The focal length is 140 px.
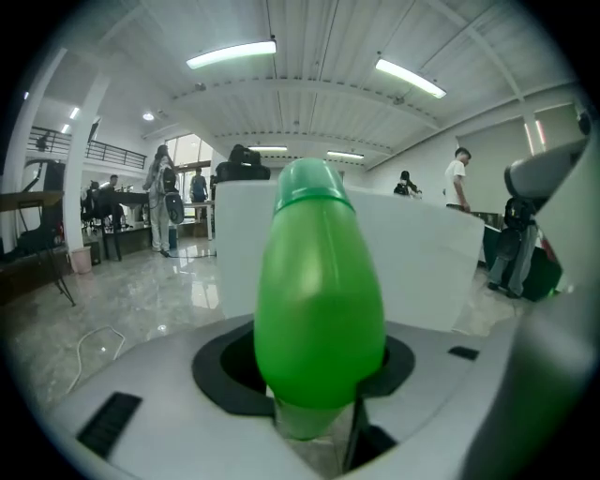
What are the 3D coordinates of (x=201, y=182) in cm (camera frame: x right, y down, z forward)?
(-304.1, -174.7, 357.0)

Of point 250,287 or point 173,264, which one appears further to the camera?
point 173,264

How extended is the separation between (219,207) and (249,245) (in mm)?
71

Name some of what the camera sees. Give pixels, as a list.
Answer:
- bottle [319, 301]

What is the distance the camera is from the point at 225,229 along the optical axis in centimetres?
19.3

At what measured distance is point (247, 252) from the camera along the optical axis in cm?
20.0

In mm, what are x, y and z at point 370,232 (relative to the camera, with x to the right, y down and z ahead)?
(104, -11, 203)

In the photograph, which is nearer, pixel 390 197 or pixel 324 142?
pixel 390 197

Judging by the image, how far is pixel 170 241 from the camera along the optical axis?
71.08 inches

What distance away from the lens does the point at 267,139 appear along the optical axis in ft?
11.58

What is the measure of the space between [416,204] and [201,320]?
0.95 meters

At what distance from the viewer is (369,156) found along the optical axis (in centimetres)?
428.7

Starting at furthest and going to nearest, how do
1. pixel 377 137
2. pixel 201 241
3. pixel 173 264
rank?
pixel 377 137
pixel 201 241
pixel 173 264

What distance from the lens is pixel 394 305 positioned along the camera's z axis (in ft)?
0.76

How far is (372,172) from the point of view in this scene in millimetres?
4873

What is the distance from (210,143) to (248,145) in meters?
1.19

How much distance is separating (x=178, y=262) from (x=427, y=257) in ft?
6.70

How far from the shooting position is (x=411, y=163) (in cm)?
309.9
